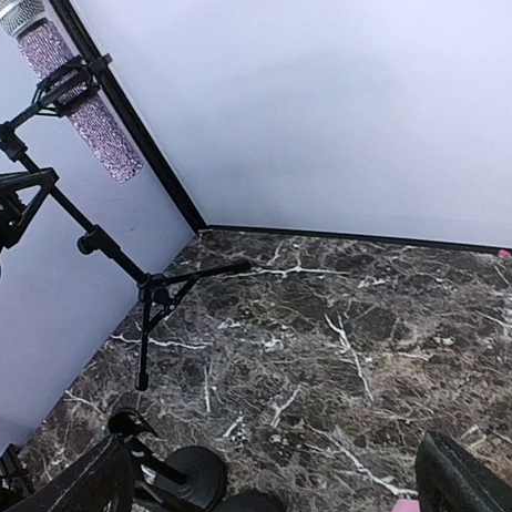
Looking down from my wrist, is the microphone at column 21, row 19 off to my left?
Yes
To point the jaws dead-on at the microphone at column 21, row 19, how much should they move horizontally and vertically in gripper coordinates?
8.8 inches left / 7.2 inches up
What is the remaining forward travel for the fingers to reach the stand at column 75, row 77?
10.3 inches
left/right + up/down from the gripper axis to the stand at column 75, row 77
7.0 inches left / 4.7 inches up
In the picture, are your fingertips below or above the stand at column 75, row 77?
Below
